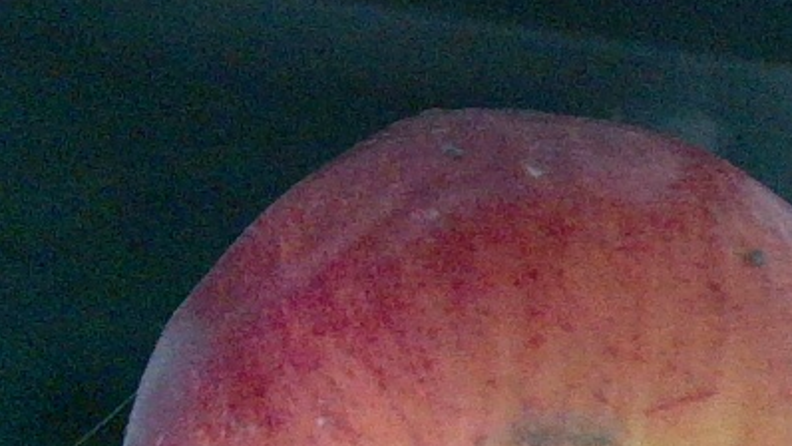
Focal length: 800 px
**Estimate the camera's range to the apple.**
The camera is separated from the apple by 2.1 inches.

